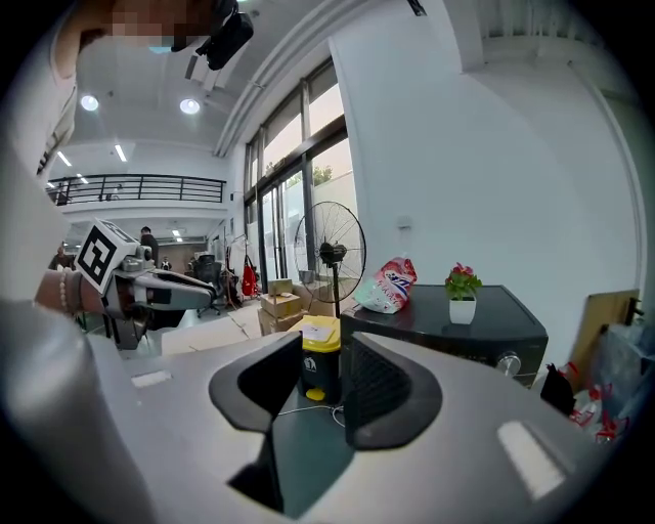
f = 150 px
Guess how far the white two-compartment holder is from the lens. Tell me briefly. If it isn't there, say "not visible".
not visible
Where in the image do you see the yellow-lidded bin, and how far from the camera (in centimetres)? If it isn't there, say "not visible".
(319, 352), 77 cm
